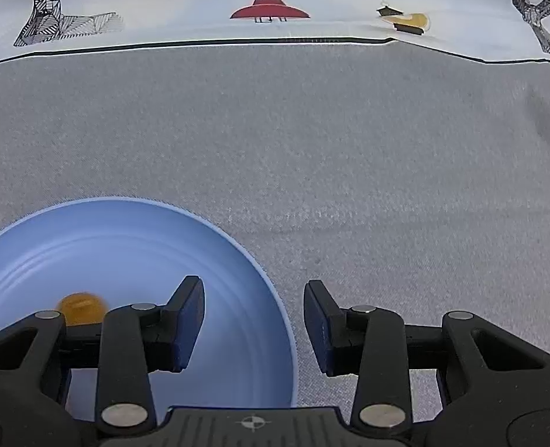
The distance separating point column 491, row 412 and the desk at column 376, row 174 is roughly 25.8 cm.
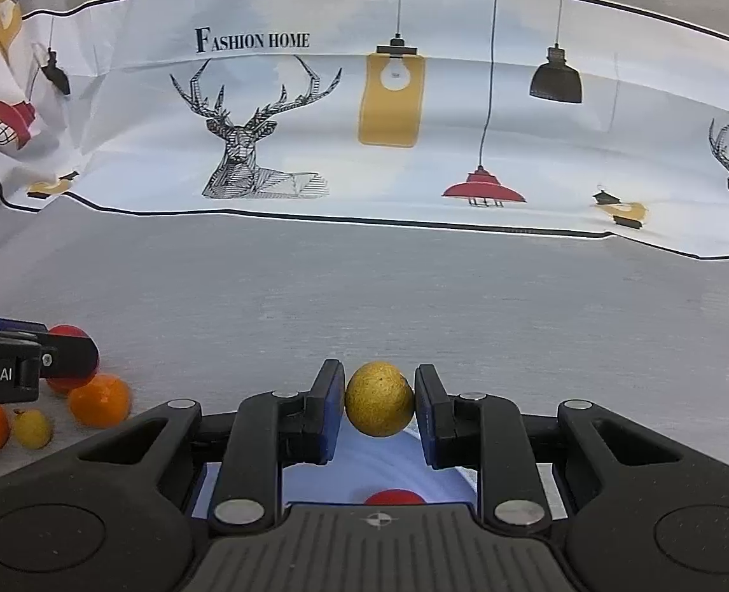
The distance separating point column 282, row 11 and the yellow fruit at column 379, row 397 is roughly 44.9 cm.
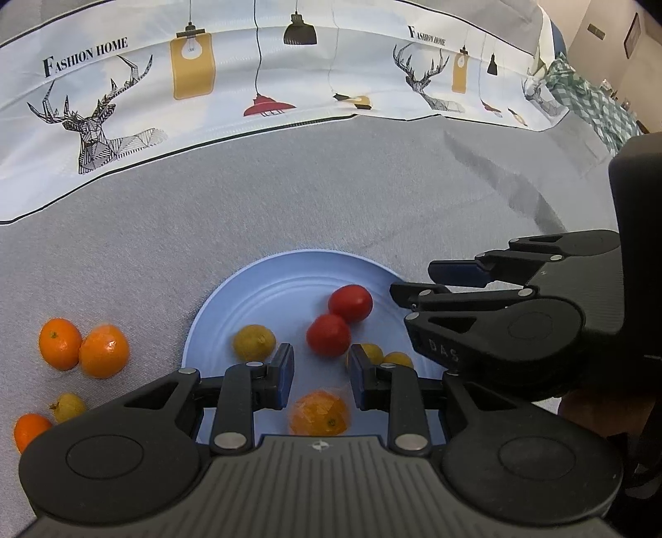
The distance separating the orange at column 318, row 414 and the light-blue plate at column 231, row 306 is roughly 10.3 cm.
